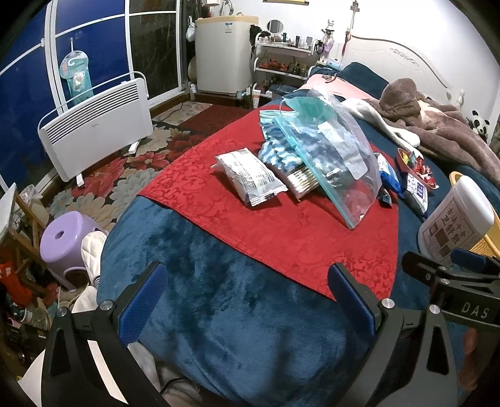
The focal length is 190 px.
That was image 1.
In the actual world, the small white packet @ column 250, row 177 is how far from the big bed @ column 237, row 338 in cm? 17.6 centimeters.
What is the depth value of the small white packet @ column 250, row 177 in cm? 22.6 centimeters.
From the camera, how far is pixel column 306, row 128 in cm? 24.7 centimeters.
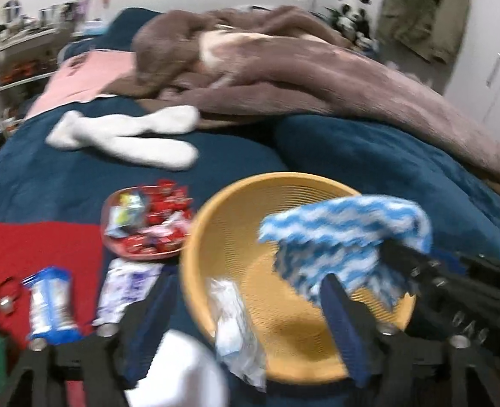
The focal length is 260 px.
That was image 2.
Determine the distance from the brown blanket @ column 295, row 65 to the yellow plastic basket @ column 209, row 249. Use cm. 41.4 centimeters.
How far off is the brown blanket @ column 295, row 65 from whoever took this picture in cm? 49.3 centimeters.
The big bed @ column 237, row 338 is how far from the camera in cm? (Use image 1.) 15.2 centimeters.
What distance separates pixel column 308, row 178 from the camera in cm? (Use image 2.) 37.1 centimeters.
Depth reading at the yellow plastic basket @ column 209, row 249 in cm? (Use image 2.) 31.1 centimeters.
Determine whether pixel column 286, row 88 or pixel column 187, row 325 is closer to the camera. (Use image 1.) Pixel column 187, row 325.
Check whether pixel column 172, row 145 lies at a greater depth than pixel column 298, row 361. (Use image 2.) Yes.
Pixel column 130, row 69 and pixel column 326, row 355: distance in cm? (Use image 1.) 185.6 centimeters.
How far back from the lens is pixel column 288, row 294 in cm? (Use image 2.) 34.4 centimeters.
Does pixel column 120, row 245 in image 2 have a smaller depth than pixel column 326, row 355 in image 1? No.
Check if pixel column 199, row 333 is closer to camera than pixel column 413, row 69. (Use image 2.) Yes.
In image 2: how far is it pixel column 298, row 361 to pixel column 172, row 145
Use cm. 45.5 centimeters.
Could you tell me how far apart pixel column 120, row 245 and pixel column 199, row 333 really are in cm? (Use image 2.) 16.1 centimeters.
